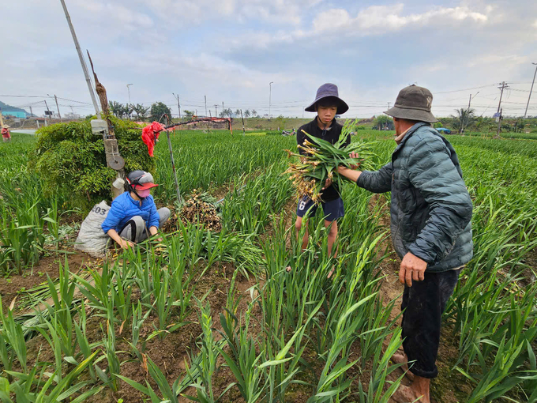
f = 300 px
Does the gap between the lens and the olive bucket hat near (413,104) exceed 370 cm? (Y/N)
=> N
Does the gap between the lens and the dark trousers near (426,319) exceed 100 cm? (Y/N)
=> Y
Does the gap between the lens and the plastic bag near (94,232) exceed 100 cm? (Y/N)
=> Y
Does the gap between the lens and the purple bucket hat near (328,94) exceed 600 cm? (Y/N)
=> N
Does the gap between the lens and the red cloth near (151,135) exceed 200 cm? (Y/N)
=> Y
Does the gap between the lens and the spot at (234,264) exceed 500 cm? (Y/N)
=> N
